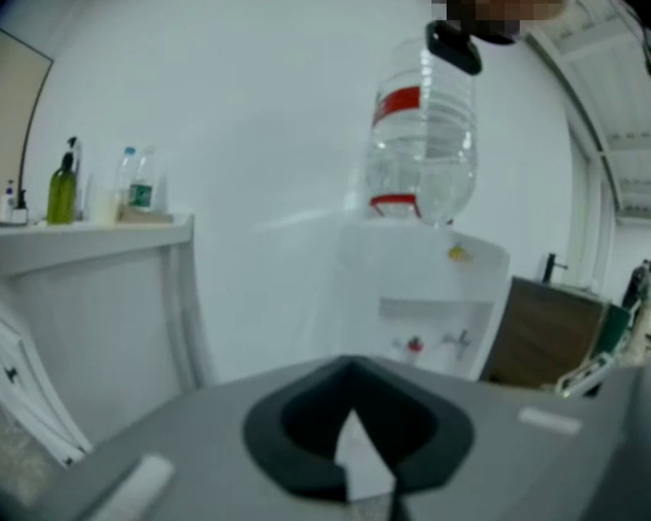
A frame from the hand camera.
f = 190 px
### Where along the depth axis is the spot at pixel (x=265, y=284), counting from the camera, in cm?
57.2

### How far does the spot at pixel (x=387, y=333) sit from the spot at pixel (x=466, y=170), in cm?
34.4

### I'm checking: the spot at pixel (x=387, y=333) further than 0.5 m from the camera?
no

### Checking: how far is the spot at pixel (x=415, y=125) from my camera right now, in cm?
27.3

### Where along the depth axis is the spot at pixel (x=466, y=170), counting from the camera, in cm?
29.1

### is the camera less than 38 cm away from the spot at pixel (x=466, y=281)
yes

